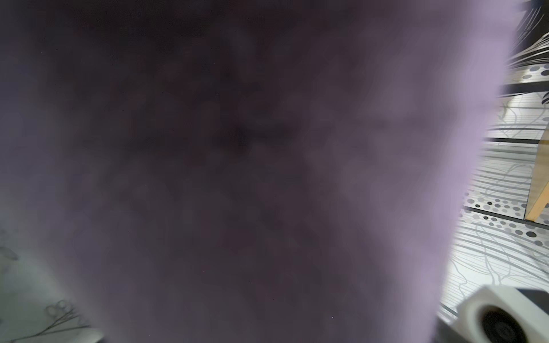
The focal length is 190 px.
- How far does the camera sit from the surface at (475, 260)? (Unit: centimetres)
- 53.0 cm from the camera.
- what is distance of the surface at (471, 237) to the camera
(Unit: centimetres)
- Around 55.6 cm.
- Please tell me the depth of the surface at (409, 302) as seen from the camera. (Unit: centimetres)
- Estimated at 7.8 cm.
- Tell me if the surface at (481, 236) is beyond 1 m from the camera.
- No.
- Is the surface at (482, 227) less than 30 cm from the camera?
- No.
